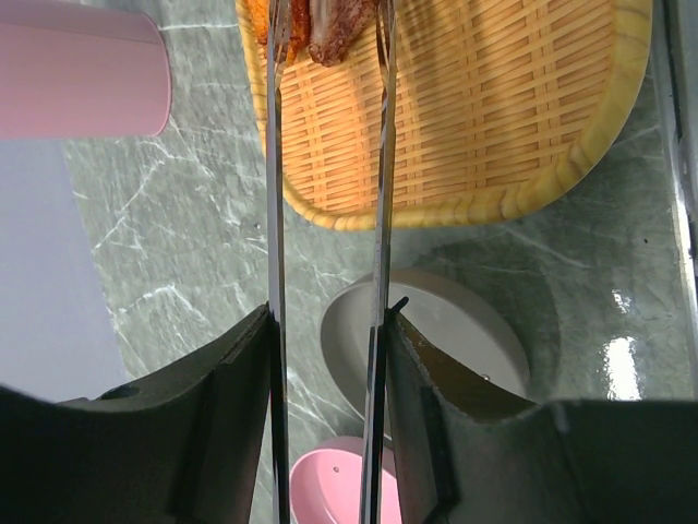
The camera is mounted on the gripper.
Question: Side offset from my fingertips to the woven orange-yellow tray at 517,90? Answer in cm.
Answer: Estimate: 7.1 centimeters to the right.

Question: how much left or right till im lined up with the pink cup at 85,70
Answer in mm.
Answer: Something like 196 millimeters to the left.

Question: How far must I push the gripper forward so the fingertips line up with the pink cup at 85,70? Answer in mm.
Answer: Roughly 233 millimeters ahead of the tips.

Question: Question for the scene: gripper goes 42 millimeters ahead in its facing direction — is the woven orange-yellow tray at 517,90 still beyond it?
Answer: yes

